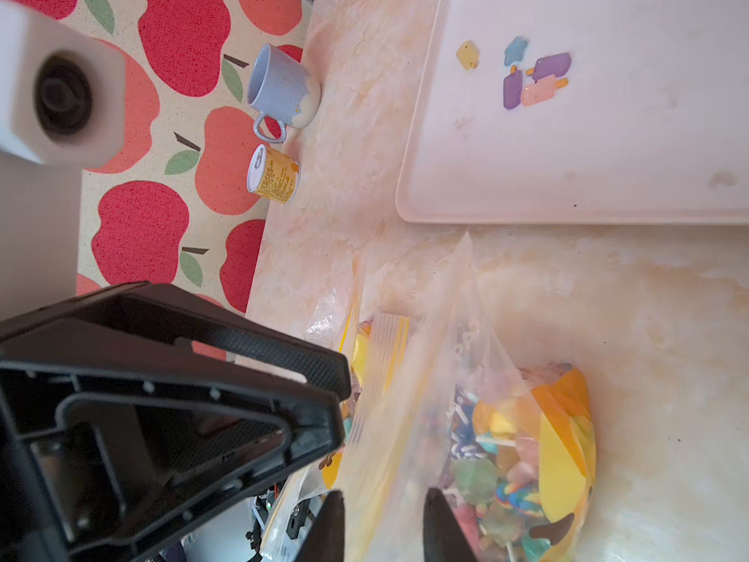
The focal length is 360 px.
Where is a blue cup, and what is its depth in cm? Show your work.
Location: (284, 93)
Endpoints: (249, 83), (313, 117)
Apparent size = √((313 - 249)² + (117 - 83)²) = 72 px
Actual size ≈ 11.5 cm
Depth = focal length · actual size / apparent size = 360 · 11.5 / 72 = 57.5 cm
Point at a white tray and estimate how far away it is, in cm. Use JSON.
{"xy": [721, 113], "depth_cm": 19.3}
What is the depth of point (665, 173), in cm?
20.8
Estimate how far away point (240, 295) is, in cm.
75.1
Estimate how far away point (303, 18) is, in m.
0.74
